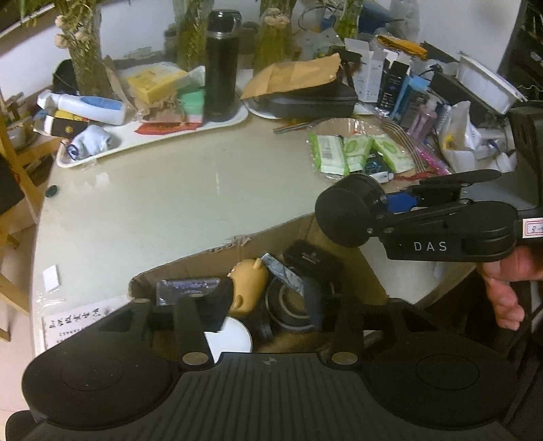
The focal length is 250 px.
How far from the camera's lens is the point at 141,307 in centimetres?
8.7

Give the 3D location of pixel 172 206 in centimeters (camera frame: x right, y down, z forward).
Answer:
(-14.6, -3.0, 36.2)

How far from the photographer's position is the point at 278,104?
46.2cm

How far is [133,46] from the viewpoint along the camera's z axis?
716 mm

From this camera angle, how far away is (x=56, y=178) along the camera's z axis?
365 mm

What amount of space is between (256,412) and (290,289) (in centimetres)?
24.4

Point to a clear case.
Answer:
(186,286)

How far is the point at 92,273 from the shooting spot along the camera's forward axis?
0.920ft

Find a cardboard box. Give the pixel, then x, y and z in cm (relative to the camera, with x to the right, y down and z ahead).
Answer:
(217,254), at (-5.4, 2.9, 25.4)

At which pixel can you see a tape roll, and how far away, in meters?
(292,305), 0.277 meters

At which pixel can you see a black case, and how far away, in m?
(310, 259), 0.294 m

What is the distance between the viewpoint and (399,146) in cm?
47.5

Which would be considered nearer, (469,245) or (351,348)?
(351,348)

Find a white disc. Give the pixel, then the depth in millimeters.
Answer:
(230, 339), 203 millimeters

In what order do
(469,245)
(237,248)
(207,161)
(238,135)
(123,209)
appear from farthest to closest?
(238,135) → (207,161) → (123,209) → (237,248) → (469,245)

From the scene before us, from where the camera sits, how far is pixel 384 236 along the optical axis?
145mm

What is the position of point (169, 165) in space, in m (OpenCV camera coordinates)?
(-0.176, -0.107, 0.412)

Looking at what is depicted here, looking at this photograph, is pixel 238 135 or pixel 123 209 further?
pixel 238 135

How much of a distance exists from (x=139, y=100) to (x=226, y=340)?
0.449m

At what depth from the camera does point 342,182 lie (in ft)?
0.681

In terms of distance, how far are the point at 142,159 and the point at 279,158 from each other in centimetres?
25.6

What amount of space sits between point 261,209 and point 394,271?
0.729 ft
